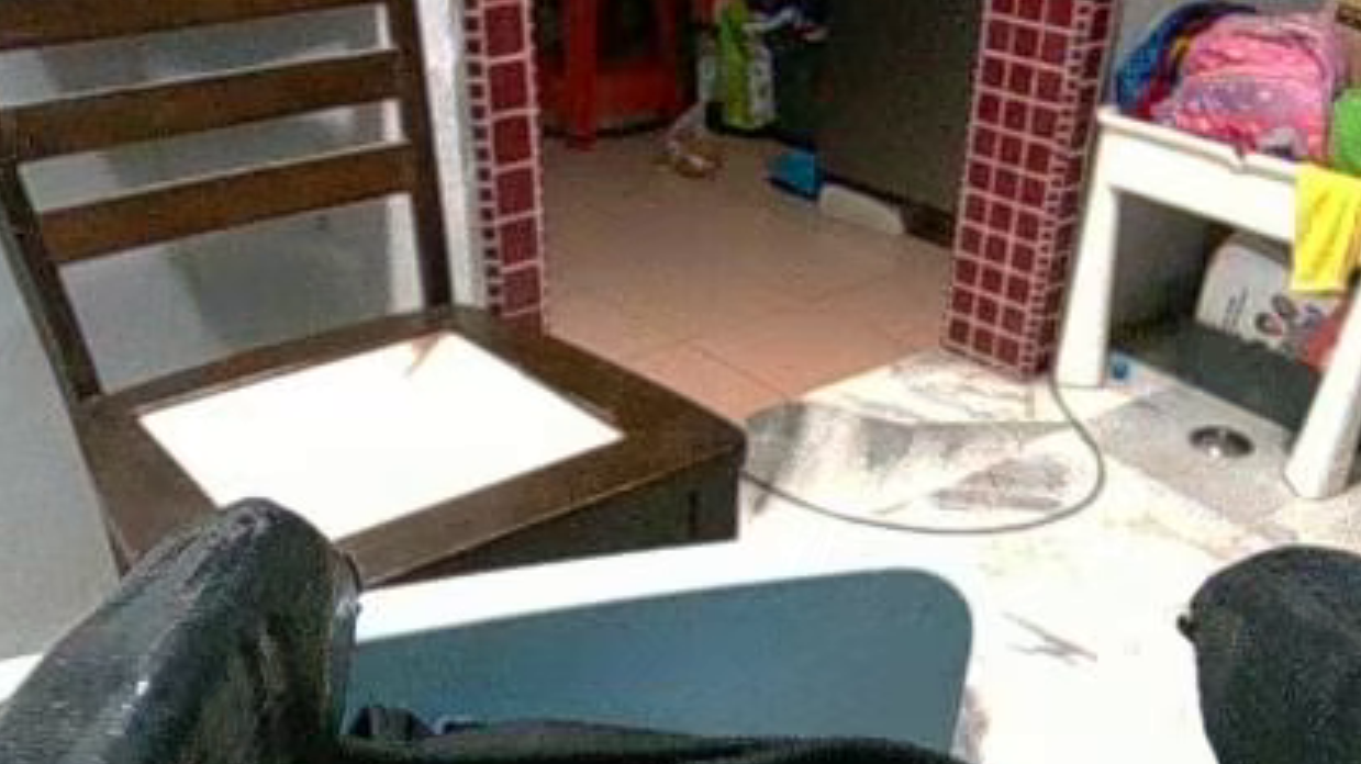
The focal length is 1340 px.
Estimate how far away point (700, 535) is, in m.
0.977
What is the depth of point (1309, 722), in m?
0.085
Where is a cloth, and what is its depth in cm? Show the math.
Location: (1339, 199)
Edge pixels: (1330, 290), (1337, 171)
Size in the image = √((1337 − 1330)² + (290 − 171)²) = 119 px
Actual size ≈ 13.2 cm
Distance = focal length × actual size / size in the image = 1340 × 13.2 / 119 = 148.6 cm
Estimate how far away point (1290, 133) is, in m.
1.546
